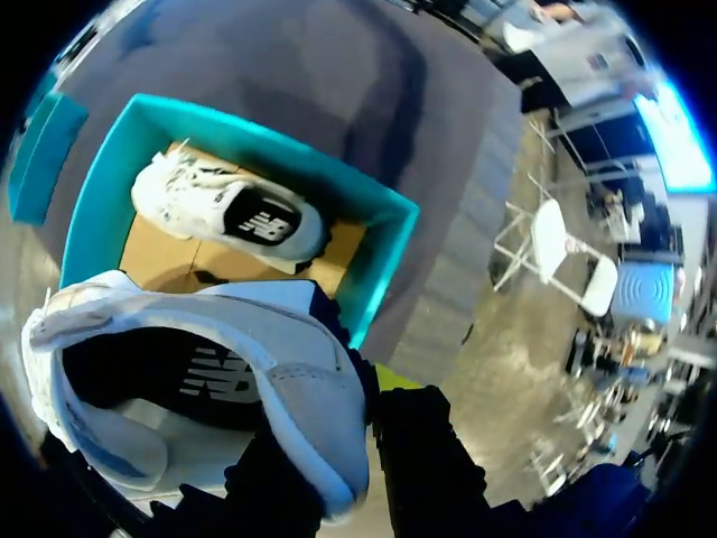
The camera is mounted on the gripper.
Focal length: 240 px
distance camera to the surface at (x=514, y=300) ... 1.4 meters
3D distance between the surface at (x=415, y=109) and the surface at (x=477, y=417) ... 2.0 meters
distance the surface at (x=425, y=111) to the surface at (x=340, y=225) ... 0.3 meters
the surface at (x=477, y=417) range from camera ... 1.5 meters
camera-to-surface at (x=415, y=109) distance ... 0.3 meters
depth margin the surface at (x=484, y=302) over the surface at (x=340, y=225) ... 1.0 meters
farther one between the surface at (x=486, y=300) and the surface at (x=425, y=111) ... the surface at (x=486, y=300)
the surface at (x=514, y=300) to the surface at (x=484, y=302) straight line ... 0.3 meters
